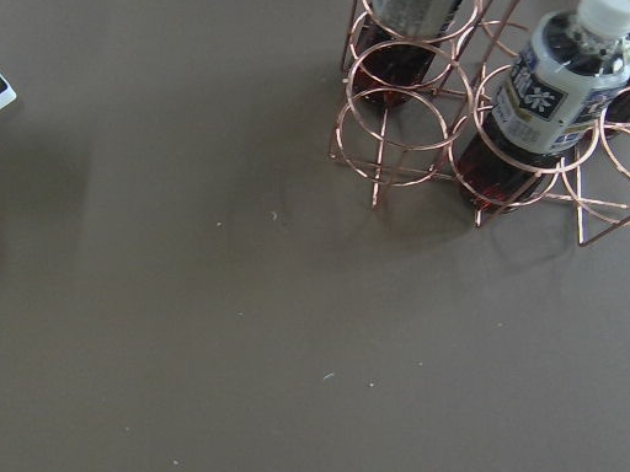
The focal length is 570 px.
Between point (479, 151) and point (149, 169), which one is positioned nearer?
point (479, 151)

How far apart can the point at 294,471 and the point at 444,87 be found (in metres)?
0.351

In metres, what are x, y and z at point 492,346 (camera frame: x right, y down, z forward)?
(0.140, 0.087, 0.454)

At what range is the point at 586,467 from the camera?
0.431 metres

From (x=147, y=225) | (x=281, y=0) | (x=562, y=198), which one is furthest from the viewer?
(x=281, y=0)

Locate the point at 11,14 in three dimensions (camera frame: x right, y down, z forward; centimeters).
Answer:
(-27.4, -20.1, 51.1)

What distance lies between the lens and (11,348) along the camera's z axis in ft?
1.378

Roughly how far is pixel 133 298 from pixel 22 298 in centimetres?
8.3

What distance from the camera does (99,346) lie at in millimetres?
426

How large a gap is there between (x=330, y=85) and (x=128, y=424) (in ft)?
1.077

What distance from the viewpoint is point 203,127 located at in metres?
0.493

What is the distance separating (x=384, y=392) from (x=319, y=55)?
30.3cm

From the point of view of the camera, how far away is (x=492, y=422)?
0.435 m

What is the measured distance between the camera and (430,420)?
431 millimetres

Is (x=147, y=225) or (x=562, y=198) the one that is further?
(x=562, y=198)

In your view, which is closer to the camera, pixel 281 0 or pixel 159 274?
pixel 159 274

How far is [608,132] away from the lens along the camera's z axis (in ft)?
1.687

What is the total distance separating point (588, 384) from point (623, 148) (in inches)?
8.63

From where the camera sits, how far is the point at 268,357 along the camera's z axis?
0.435m

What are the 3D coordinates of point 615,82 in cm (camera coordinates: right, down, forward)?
(17.2, -8.8, 33.0)

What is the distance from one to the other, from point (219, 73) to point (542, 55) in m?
0.284

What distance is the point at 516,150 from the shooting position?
1.290ft

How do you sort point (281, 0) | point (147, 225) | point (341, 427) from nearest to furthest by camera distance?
point (341, 427)
point (147, 225)
point (281, 0)
